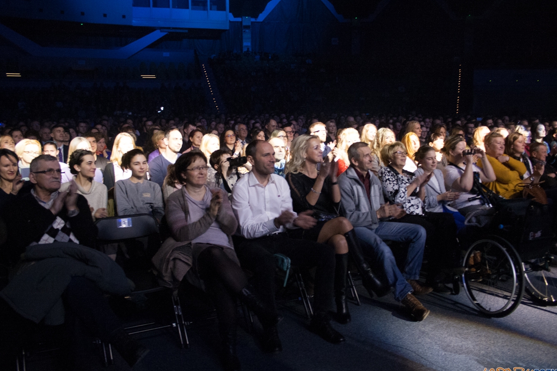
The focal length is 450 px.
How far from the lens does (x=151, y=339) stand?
2.96m

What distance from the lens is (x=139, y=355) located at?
241 cm

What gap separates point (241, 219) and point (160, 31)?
863 inches

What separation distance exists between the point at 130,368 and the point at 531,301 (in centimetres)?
294

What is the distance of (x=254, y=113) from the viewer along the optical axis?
56.3 ft

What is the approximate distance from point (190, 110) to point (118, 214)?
13.8m

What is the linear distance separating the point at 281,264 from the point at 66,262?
1.29 m

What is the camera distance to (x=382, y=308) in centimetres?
340

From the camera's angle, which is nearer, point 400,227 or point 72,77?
point 400,227

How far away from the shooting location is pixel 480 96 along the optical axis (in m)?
17.5

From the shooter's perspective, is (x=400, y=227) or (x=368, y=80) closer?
(x=400, y=227)

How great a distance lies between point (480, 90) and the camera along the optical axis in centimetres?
1747

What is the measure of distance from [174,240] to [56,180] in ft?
2.67

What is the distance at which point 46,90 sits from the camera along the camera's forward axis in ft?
52.7

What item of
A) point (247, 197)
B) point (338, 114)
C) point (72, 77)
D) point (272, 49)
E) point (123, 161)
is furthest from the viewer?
point (272, 49)

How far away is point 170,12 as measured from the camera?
2252 centimetres

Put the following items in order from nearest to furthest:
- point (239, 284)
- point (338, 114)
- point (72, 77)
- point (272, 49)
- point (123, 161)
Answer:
1. point (239, 284)
2. point (123, 161)
3. point (338, 114)
4. point (72, 77)
5. point (272, 49)

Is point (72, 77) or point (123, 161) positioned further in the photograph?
point (72, 77)

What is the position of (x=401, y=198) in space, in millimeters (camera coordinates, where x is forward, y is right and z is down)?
(3734, 1028, 106)

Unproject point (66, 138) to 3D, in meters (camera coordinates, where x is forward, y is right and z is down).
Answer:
(6.41, -3.00, -0.67)

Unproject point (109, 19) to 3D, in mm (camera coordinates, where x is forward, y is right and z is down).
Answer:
(20938, -7840, -7715)

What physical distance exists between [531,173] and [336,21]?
70.2 feet

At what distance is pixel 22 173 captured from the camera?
15.5 ft
